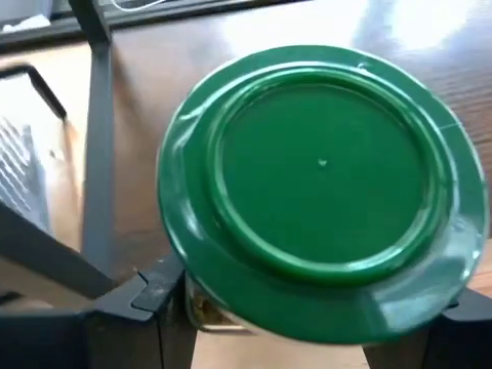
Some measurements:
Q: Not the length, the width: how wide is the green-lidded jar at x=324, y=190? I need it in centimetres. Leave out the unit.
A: 6.3
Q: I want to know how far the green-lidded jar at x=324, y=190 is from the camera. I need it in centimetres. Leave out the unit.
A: 6.2
